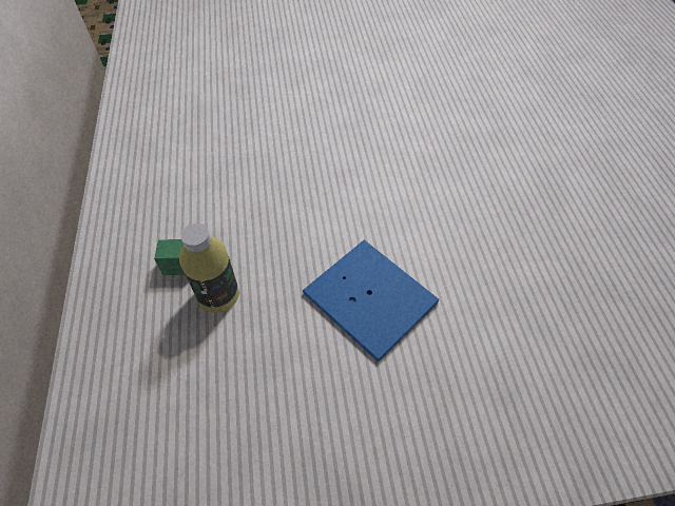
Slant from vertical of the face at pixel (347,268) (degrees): 90°
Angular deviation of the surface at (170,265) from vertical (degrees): 0°
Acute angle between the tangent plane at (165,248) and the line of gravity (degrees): 90°
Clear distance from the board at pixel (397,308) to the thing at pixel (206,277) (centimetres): 8.4 cm
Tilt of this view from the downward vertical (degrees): 35°
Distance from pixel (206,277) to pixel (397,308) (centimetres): 23.8 cm
